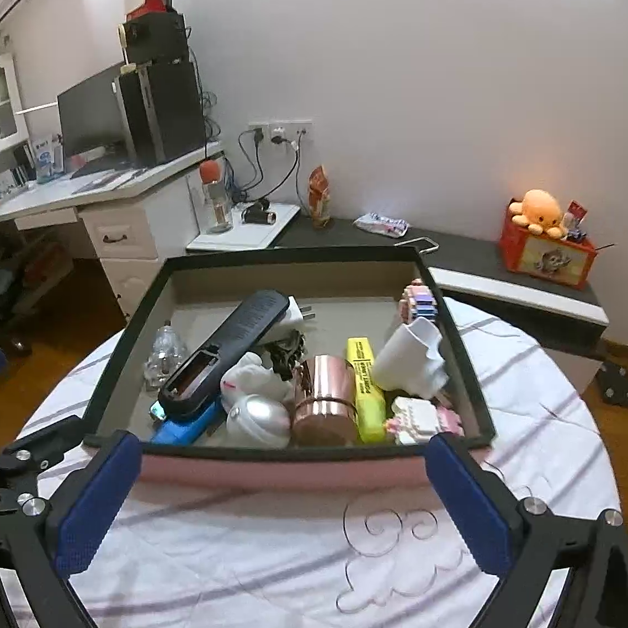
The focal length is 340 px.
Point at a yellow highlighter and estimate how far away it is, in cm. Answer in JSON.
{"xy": [371, 399], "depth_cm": 23.8}
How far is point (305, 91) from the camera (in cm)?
92.0
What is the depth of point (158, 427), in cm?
25.6
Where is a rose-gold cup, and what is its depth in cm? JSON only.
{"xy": [322, 379], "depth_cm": 22.6}
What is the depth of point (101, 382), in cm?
23.2
